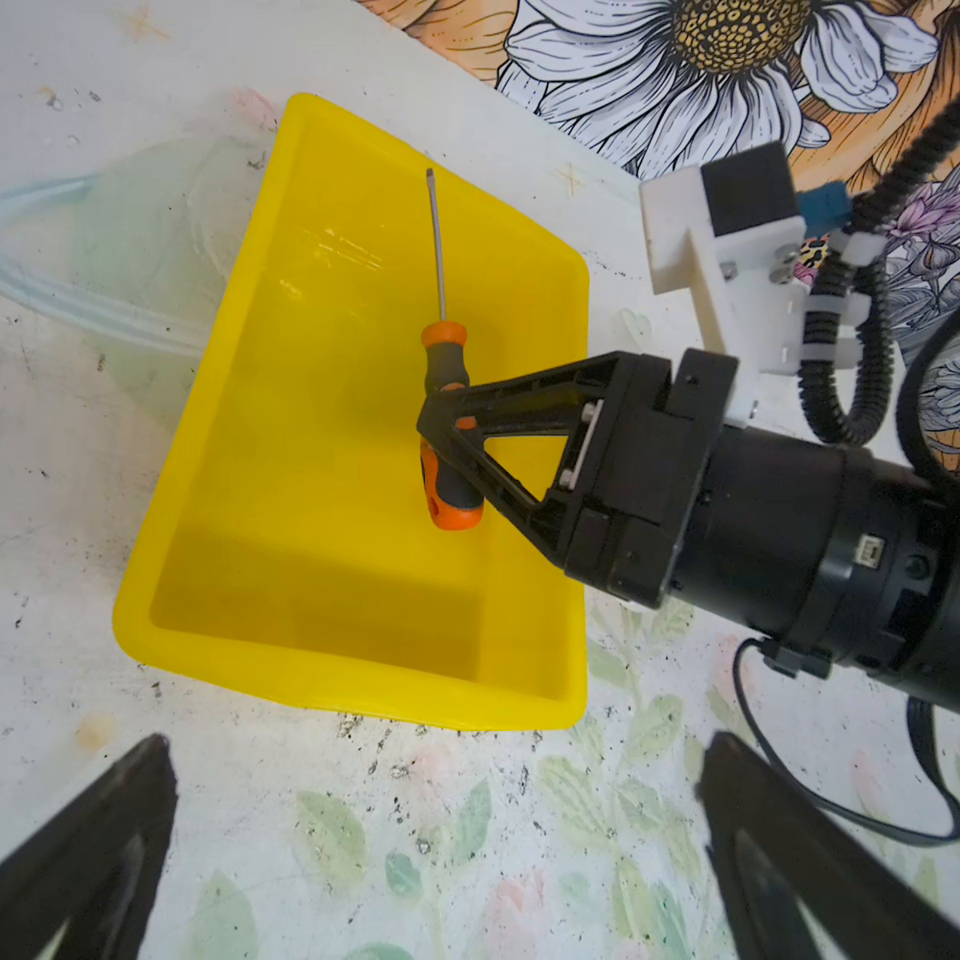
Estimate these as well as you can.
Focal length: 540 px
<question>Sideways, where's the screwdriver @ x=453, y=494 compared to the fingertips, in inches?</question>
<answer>right: 0.2 in</answer>
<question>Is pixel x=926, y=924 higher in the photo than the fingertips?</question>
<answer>no</answer>
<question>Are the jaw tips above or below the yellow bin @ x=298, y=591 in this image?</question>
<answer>below</answer>
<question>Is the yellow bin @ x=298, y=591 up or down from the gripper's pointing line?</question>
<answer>down</answer>
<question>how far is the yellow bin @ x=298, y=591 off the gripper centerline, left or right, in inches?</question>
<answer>left: 2.6 in</answer>
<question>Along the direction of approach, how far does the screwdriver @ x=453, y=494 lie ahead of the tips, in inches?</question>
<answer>4.8 in</answer>
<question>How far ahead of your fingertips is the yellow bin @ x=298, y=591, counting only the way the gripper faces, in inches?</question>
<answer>5.5 in</answer>
